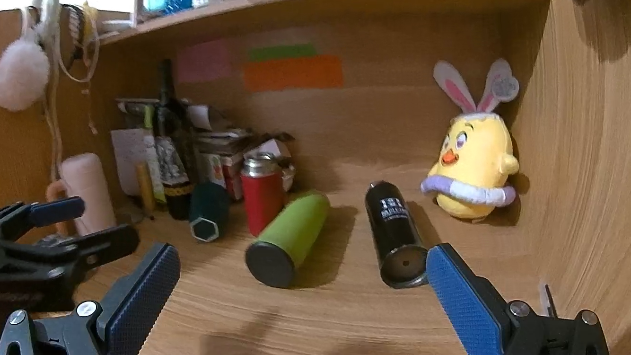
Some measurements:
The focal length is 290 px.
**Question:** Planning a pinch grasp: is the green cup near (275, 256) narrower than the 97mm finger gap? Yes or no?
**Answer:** Yes.

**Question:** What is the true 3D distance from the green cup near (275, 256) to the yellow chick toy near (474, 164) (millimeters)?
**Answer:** Roughly 313mm.

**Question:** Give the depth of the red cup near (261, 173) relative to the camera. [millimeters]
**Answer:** Roughly 408mm.

